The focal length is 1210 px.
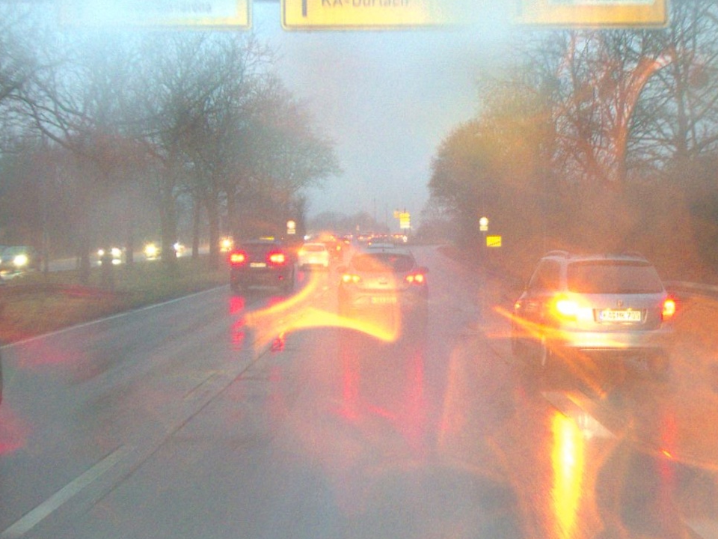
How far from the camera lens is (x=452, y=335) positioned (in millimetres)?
21838

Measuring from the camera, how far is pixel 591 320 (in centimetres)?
1424

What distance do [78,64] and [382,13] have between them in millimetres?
5416

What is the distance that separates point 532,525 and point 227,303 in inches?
258

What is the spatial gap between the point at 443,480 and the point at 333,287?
12.5 feet

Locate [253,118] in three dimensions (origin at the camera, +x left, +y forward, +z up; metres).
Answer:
(1.86, 21.53, 2.55)

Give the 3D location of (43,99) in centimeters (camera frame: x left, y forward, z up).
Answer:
(551, 2134, 284)

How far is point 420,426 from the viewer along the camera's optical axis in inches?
850

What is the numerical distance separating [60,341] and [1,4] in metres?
5.69

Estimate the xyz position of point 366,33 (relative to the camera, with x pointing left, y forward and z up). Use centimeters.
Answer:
(-14, 2130, 397)

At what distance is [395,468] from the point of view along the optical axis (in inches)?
846

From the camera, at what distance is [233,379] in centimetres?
2171

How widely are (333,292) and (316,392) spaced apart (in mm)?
1748

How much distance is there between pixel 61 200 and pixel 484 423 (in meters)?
8.34

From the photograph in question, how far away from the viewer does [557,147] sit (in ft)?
70.7

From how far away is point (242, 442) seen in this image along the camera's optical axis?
848 inches

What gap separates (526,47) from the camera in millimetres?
21341

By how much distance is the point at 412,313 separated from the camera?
22640mm
